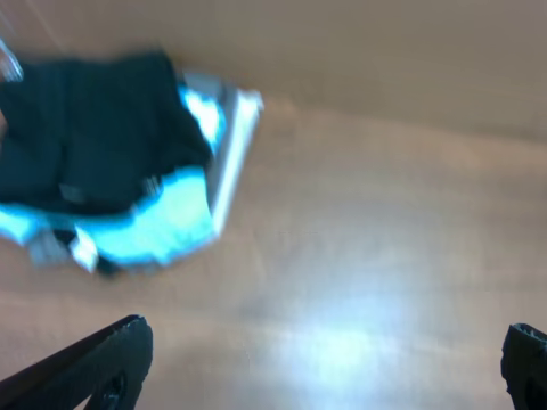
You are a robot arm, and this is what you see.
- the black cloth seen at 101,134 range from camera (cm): 39.8
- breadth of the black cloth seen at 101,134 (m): 0.212
